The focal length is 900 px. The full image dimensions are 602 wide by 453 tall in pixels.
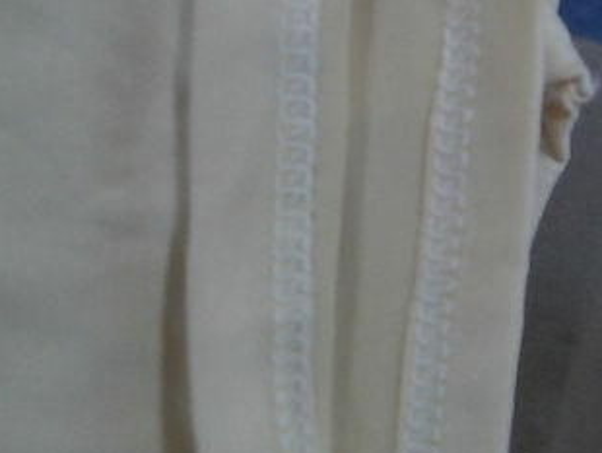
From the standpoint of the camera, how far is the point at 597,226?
161 mm

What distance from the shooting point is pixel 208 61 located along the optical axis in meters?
0.151

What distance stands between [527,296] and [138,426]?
7.0cm

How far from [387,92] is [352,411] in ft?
0.175

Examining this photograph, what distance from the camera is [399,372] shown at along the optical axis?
148 mm

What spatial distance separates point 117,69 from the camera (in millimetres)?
150

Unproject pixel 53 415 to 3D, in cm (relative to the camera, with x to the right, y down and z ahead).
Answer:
(-3.8, 3.0, 14.7)

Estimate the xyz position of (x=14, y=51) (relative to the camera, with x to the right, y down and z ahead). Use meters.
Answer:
(-0.045, -0.028, 0.148)

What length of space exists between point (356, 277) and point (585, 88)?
0.164 feet

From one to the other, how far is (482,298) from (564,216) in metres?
0.027

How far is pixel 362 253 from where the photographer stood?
149 millimetres

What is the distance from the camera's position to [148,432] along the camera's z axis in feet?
0.487

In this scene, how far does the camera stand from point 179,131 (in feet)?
0.492

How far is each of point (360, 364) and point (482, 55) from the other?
0.055m

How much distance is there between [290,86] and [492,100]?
34 mm

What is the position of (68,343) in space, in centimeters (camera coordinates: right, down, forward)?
(-3.6, 1.8, 14.8)

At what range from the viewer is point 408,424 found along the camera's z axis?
0.146 m

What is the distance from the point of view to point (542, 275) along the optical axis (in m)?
0.160
